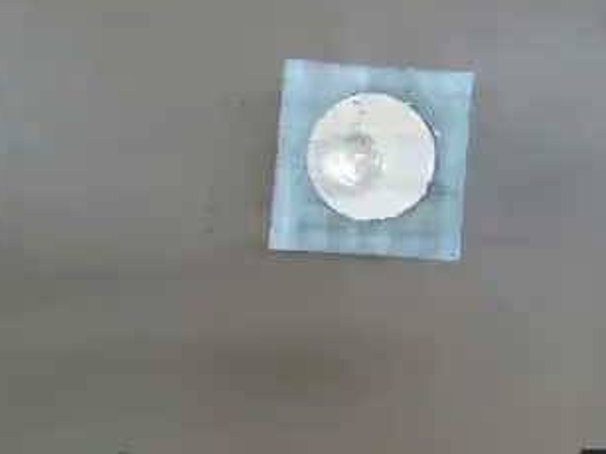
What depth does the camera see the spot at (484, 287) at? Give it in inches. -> 24.2
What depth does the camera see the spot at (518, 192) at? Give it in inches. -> 23.8
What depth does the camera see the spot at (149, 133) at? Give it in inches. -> 25.6
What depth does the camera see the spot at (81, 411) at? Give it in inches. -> 26.8
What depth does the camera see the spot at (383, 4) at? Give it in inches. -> 24.0
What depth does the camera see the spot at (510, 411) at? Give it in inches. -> 24.4
